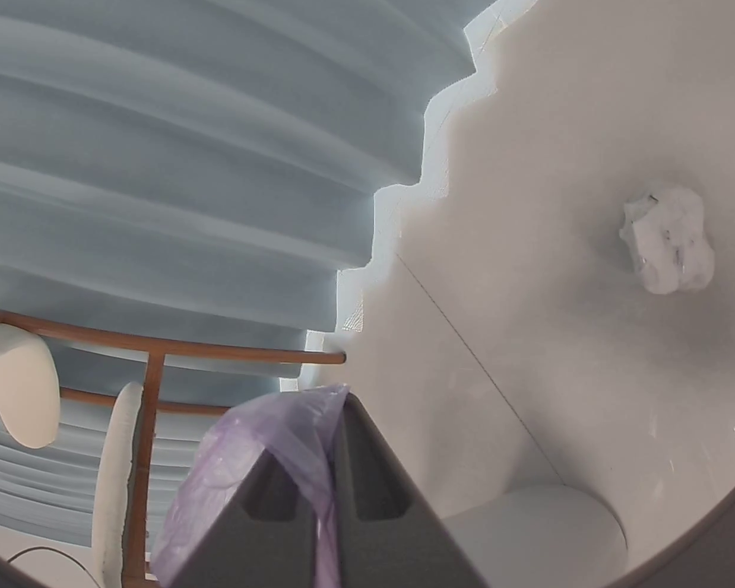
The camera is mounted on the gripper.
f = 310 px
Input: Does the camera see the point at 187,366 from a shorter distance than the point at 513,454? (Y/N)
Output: N
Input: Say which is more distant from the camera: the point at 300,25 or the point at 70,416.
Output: the point at 70,416
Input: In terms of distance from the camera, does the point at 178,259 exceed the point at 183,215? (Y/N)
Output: Y
